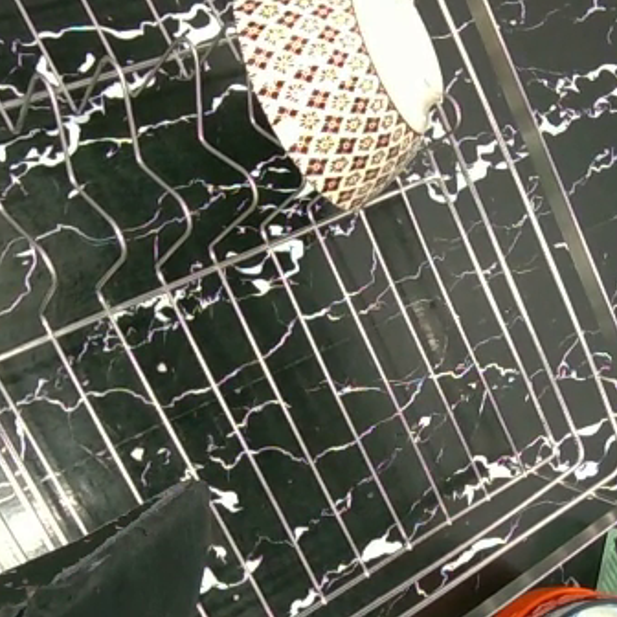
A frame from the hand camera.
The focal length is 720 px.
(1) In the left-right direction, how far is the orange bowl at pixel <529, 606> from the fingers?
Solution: Probably 7.1 cm to the right.
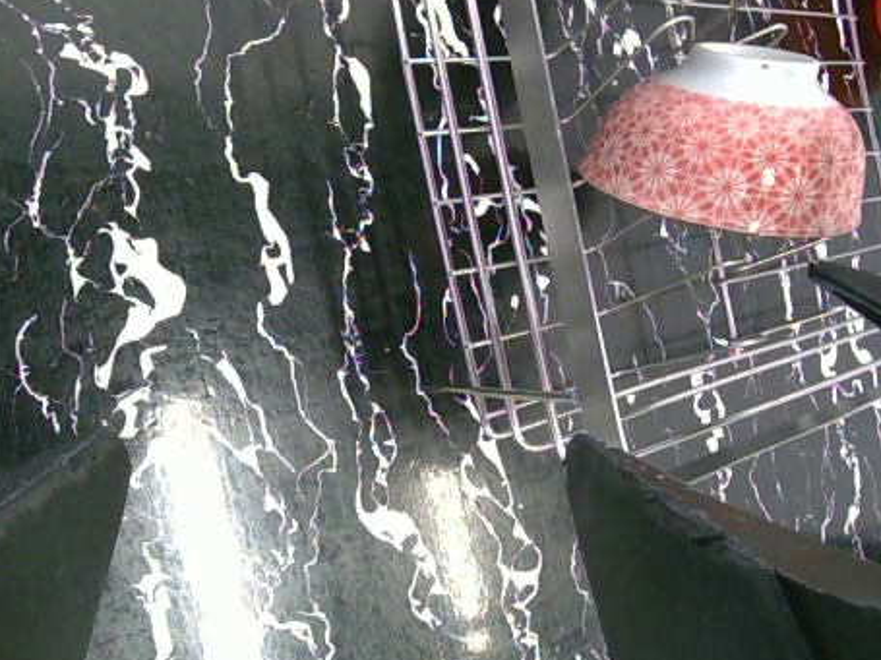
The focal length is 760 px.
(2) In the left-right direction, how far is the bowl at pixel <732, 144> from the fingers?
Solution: Probably 14.0 cm to the right.
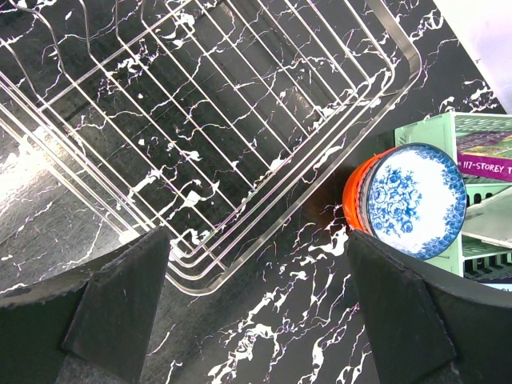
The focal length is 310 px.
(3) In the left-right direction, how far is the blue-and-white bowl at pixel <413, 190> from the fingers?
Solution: Probably 18.0 cm to the right.
